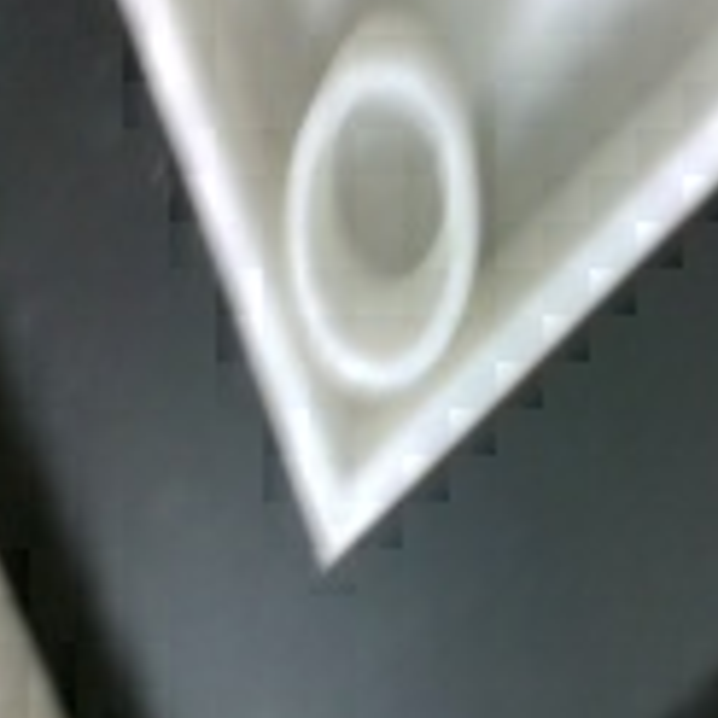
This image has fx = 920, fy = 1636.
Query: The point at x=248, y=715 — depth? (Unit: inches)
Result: Roughly 8.2 inches from the viewpoint.
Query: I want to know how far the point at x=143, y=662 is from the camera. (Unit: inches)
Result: 8.1 inches or so.
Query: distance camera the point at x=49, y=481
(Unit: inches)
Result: It's roughly 7.8 inches from the lens.
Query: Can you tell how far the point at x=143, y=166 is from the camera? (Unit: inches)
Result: Roughly 7.3 inches.
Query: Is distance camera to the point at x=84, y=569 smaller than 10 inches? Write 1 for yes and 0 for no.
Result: 1
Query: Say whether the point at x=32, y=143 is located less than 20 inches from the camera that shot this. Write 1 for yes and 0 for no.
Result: 1
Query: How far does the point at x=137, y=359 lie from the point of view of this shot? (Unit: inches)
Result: Roughly 7.6 inches.
